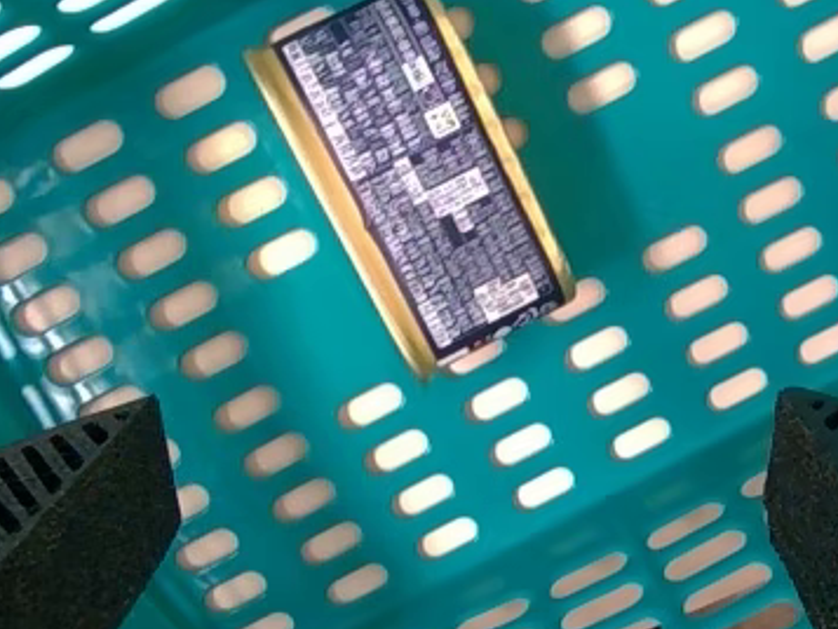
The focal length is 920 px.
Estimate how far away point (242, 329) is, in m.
0.290
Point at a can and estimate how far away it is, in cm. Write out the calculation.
Position in the image: (426, 172)
Edge pixels: (334, 15), (499, 331)
Apparent span = sqrt((499 - 334)**2 + (331 - 15)**2) = 356 px
Actual span ~ 8.9 cm
Distance = focal length * actual span / apparent span = 920 * 8.9 / 356 = 23.0 cm
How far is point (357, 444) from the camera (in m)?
0.303
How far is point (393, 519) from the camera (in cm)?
31.1
